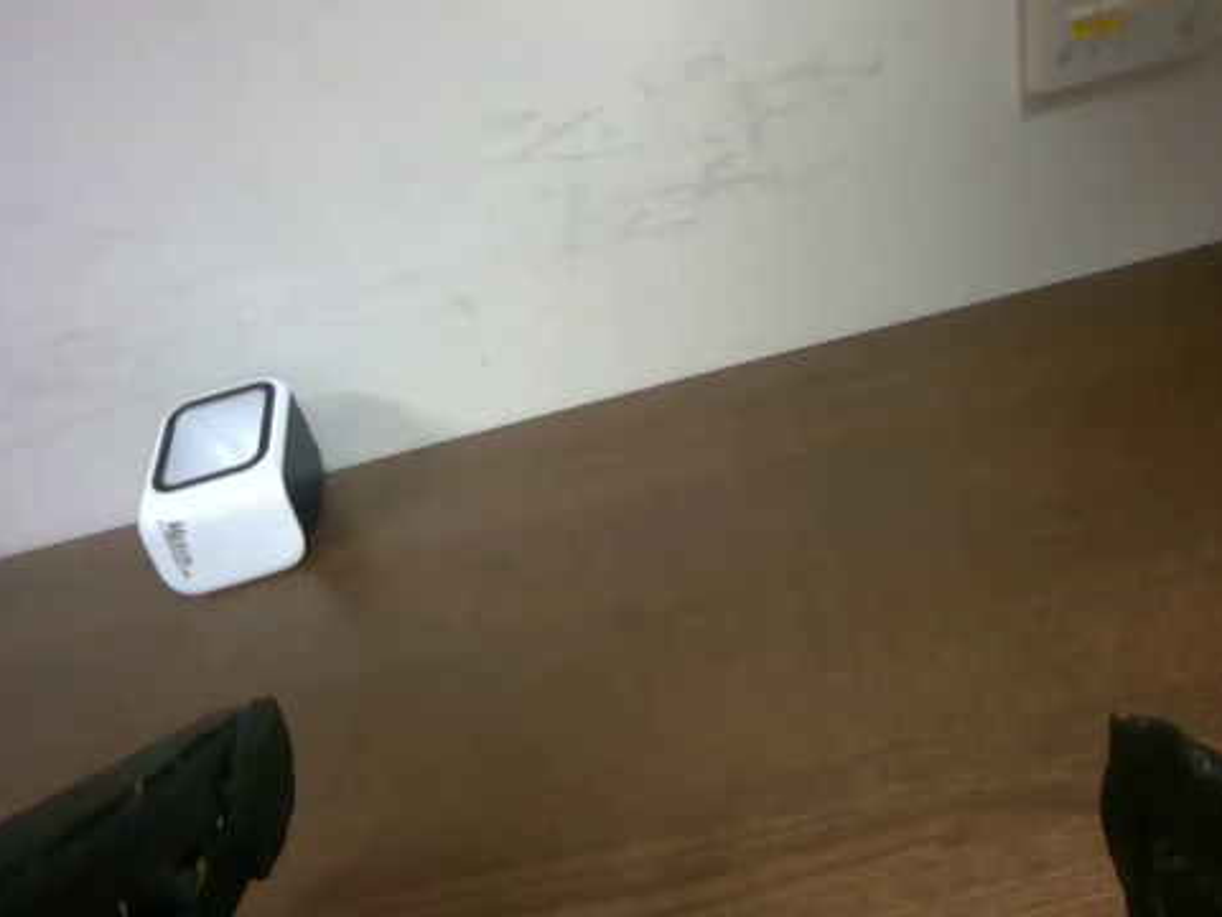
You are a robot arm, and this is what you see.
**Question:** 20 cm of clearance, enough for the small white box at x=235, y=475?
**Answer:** Yes.

